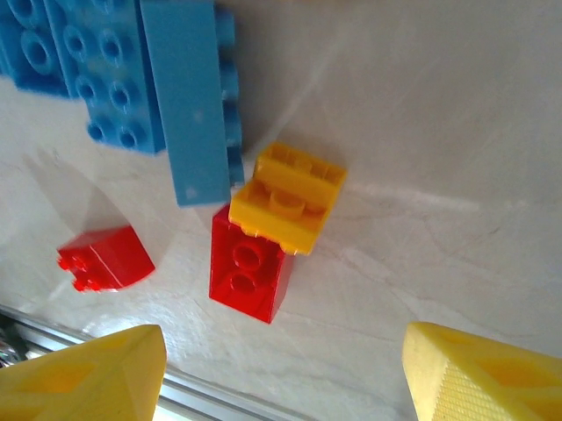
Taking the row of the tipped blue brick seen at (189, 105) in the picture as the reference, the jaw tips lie below it.
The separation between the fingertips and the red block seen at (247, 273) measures 5.5 cm.
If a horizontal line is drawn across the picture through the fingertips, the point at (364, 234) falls above it.
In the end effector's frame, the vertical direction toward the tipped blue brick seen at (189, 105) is up.
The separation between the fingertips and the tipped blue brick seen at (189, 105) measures 7.4 cm.
